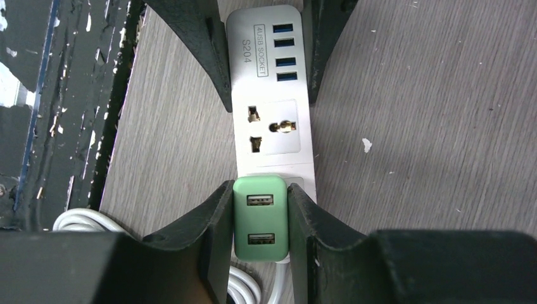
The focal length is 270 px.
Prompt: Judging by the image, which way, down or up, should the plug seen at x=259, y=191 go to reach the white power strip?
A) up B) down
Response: A

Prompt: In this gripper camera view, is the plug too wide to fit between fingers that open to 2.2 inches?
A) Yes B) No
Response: B

